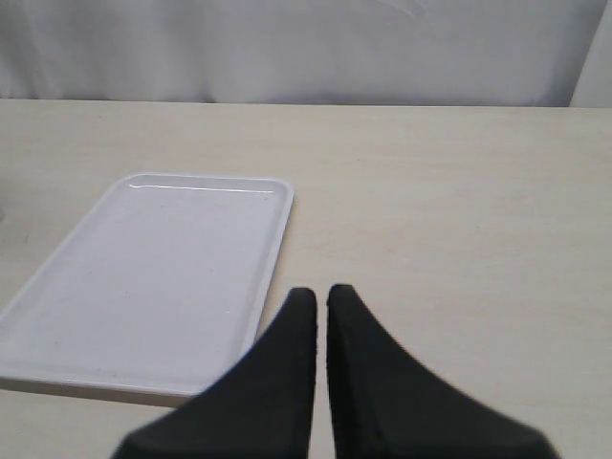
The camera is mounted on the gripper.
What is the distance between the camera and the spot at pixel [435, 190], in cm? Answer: 51.4 cm.
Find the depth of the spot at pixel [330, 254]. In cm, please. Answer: 42.8 cm.
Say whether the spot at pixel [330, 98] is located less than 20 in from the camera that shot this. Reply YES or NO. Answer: NO.
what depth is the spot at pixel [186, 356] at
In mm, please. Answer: 339 mm.
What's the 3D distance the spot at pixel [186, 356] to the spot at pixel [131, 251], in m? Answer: 0.140 m.
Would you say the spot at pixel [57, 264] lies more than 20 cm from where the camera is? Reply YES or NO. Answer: YES.
